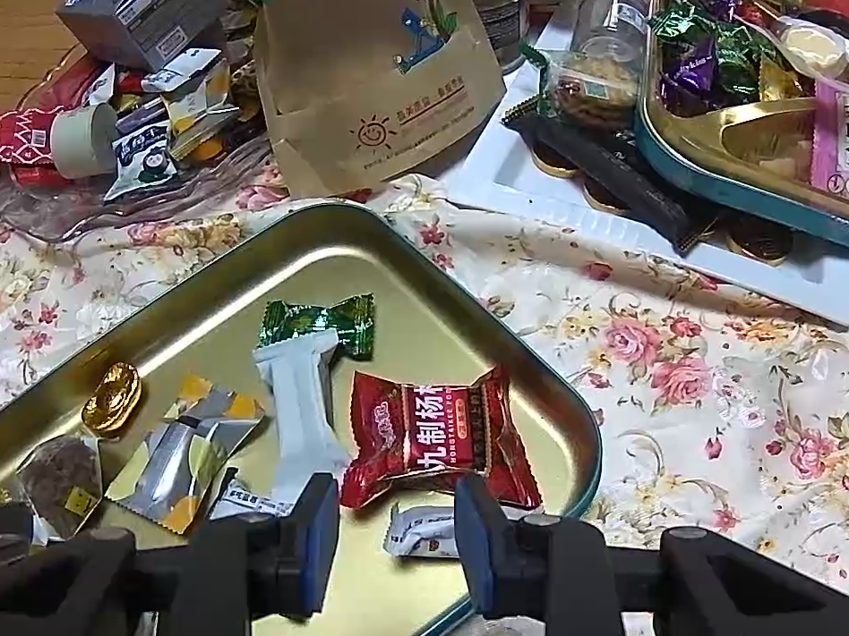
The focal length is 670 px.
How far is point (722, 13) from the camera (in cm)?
33.4
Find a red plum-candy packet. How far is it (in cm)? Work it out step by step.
Pixel: (441, 443)
Edges: (354, 442), (520, 436)
Size in pixels = √((520 − 354)² + (442 − 436)²) = 166 px
True size ≈ 6.9 cm
Depth = focal length × true size / size in pixels = 670 × 6.9 / 166 = 27.8 cm
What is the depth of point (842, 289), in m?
0.290
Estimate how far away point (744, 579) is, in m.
0.076
